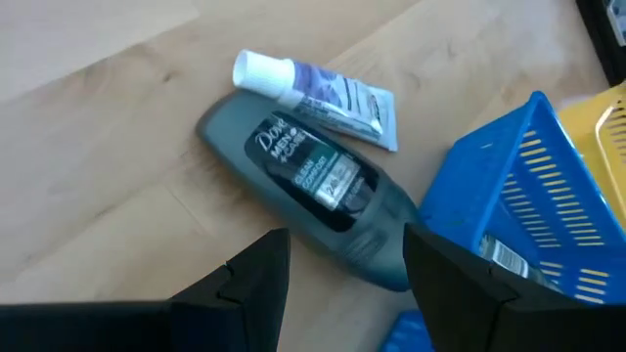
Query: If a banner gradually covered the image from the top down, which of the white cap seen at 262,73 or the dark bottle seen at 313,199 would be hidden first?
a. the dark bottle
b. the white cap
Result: b
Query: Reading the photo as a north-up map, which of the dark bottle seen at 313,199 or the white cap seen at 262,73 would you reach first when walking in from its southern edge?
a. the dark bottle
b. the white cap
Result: a
